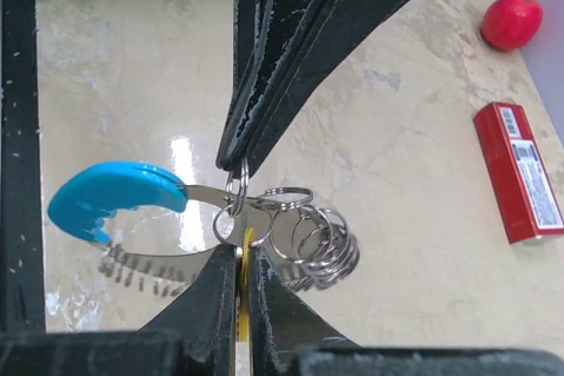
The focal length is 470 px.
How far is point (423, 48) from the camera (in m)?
0.674
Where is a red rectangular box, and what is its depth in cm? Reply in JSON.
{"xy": [526, 200], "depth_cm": 55.9}
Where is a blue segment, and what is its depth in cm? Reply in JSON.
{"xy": [111, 186], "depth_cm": 17.4}
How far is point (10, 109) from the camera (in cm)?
49.7
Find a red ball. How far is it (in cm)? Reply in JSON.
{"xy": [513, 18], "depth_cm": 66.0}
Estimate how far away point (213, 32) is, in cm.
59.7
